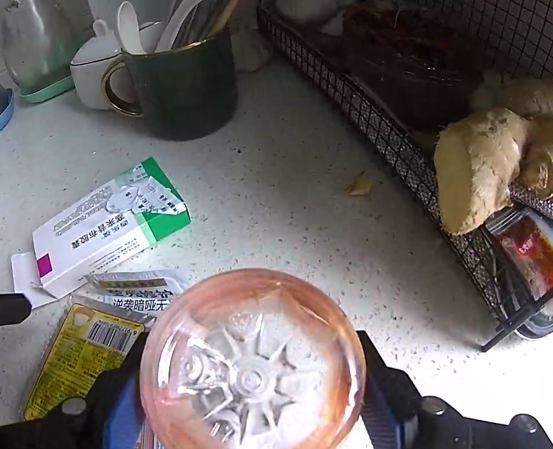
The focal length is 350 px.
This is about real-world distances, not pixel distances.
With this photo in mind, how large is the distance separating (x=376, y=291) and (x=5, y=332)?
0.863ft

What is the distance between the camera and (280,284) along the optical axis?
0.101 metres

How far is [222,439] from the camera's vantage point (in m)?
0.079

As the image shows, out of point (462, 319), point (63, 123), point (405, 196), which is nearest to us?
point (462, 319)

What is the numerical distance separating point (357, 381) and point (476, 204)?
8.6cm

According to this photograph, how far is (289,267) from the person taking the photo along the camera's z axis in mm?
213

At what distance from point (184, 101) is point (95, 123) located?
13.5cm

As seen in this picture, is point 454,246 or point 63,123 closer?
point 454,246

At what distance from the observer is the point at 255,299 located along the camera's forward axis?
0.321 ft

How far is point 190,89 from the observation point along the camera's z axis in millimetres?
259

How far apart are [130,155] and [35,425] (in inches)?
10.42

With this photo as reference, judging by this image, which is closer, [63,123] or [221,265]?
[221,265]

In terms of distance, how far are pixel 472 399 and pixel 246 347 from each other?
156 millimetres

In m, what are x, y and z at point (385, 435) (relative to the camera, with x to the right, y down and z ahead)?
(0.029, 0.054, 0.074)

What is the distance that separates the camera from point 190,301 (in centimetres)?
9.5

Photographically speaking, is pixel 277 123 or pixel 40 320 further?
pixel 277 123

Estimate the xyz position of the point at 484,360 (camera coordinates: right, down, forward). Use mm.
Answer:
(130, 80, 171)

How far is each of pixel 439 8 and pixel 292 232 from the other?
0.264m

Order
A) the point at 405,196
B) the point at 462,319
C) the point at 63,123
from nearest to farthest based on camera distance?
1. the point at 462,319
2. the point at 405,196
3. the point at 63,123

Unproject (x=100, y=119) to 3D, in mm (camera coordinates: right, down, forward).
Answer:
(-191, -118, 329)

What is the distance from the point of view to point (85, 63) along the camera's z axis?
0.943 ft

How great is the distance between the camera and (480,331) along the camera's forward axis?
18.2 cm

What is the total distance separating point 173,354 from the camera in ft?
0.289
